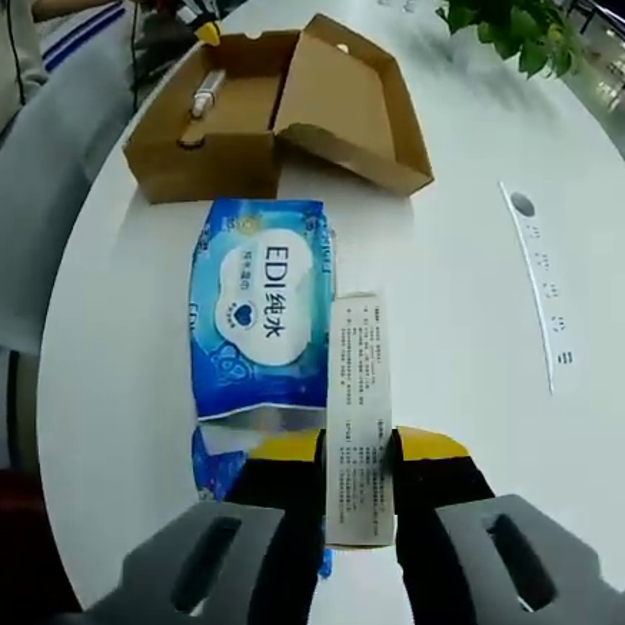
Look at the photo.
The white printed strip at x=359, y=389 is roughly 2.6 cm across.
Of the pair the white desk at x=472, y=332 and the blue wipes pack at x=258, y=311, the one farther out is the white desk.
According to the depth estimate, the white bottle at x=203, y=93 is 31.2 cm from the camera.
